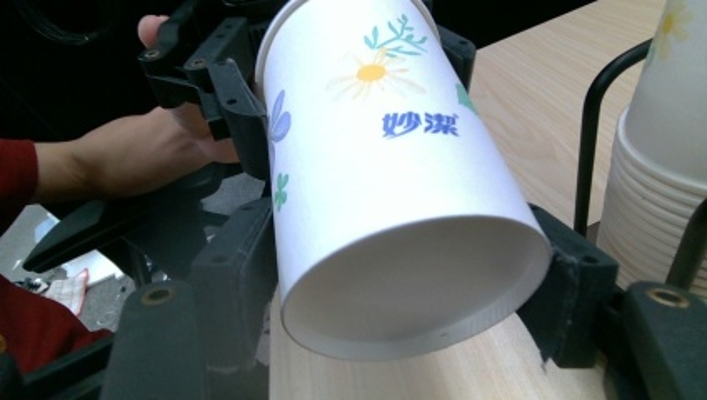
**Along the viewing direction, how far away is pixel (x=566, y=89) in millimetres?**
354 millimetres

**In this picture, how far from the camera is pixel (x=184, y=84) in millimetres?**
123 millimetres

**Can you tell how far pixel (x=20, y=249) is from the camera in millimetres?**
1790 millimetres

**From where the camera sits, does pixel (x=422, y=337) lie nearer than pixel (x=299, y=275)?**
no

**what depth is pixel (x=609, y=57) at
Answer in millimetres.**
367 millimetres

**distance from camera to pixel (x=182, y=227) in millimetres?**
452 millimetres

